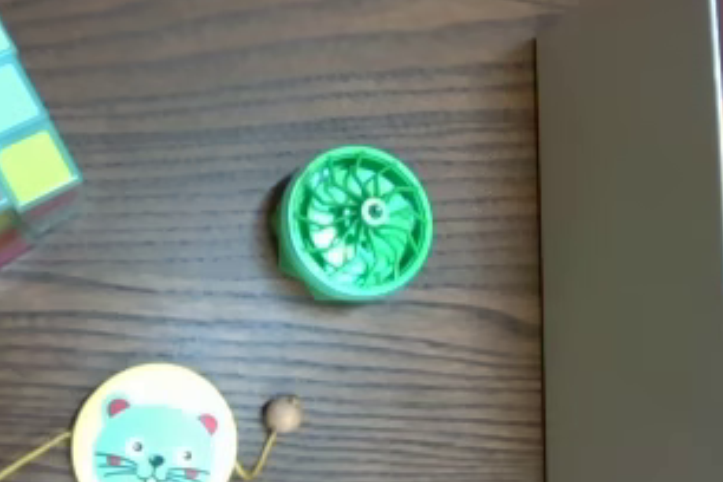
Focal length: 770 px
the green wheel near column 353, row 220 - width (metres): 0.053
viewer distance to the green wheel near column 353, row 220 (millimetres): 253
